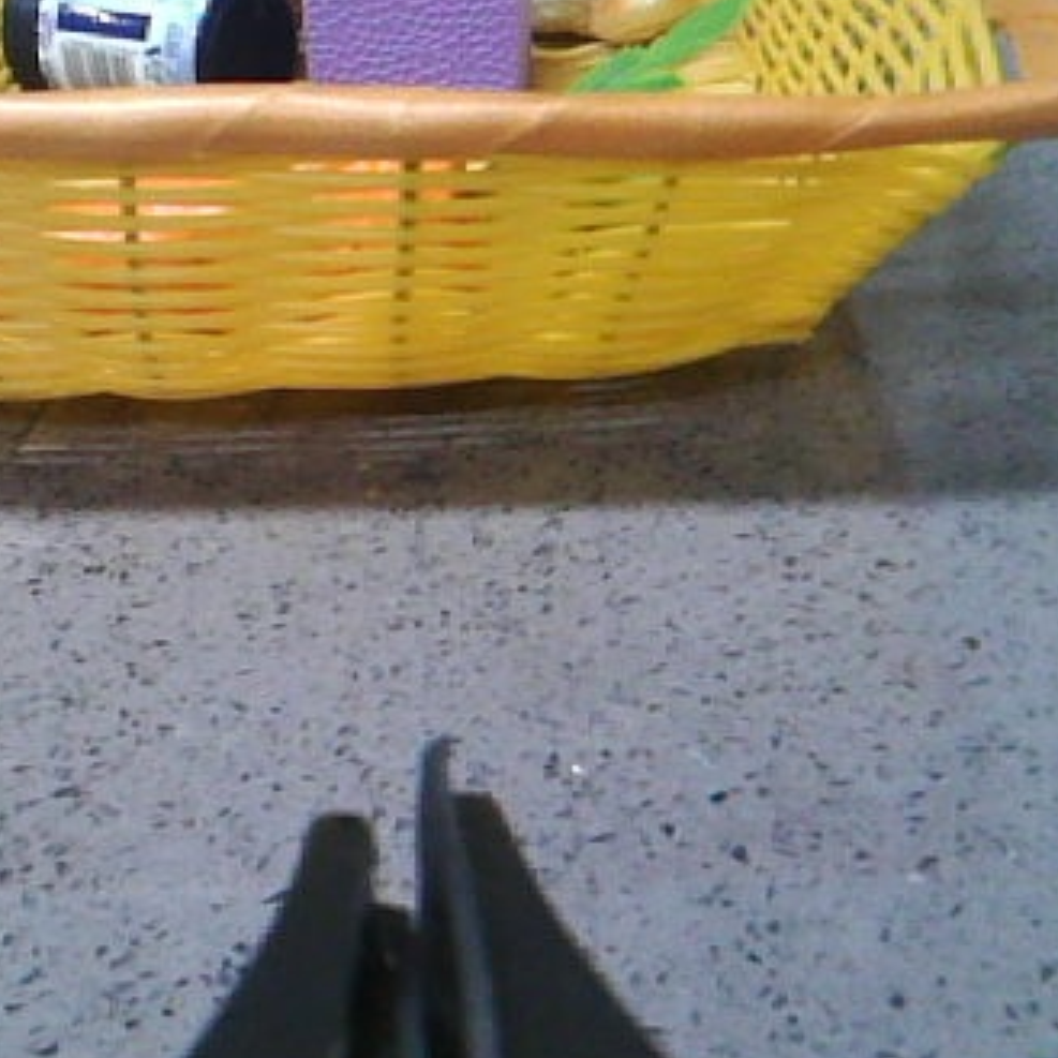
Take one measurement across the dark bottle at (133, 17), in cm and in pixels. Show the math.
True size ≈ 8.7 cm
Edge pixels: (4, 17), (297, 17)
Size in pixels = 297 - 4 = 293 px
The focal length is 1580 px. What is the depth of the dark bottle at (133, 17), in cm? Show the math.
Distance = focal length × true size / size in pixels = 1580 × 8.7 / 293 = 46.9 cm
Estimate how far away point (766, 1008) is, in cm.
19.1
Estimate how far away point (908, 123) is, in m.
0.236
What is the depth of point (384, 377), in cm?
29.2
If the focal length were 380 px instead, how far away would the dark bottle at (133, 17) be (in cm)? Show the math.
Distance = focal length × true size / size in pixels = 380 × 8.7 / 293 = 11.3 cm
